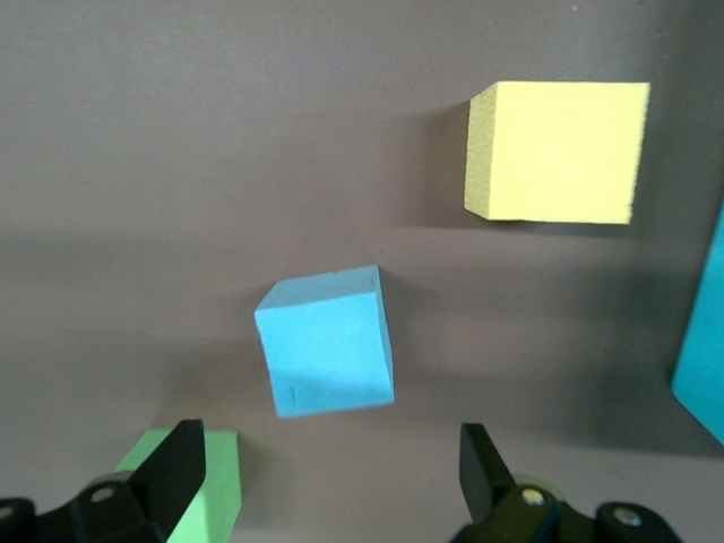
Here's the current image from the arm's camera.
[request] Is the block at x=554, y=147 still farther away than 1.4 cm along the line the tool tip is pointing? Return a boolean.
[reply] true
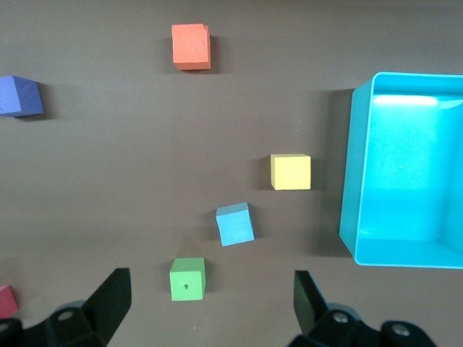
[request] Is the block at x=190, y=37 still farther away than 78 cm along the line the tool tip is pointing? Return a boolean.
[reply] false
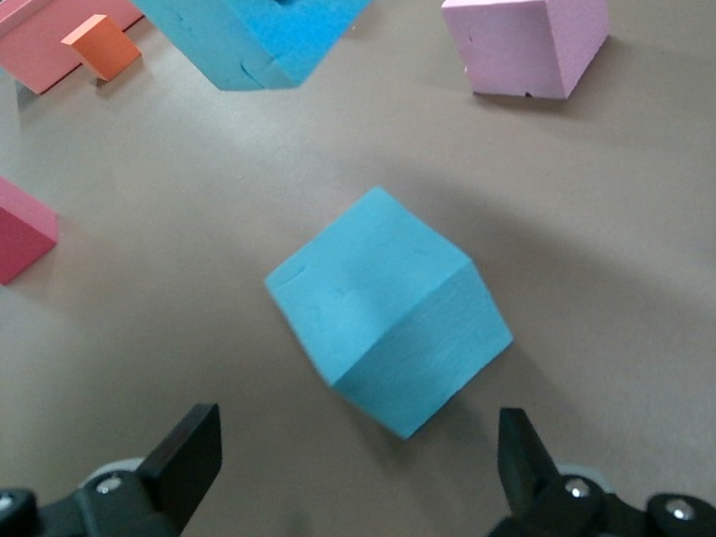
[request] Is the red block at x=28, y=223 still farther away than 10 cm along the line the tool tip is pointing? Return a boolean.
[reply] true
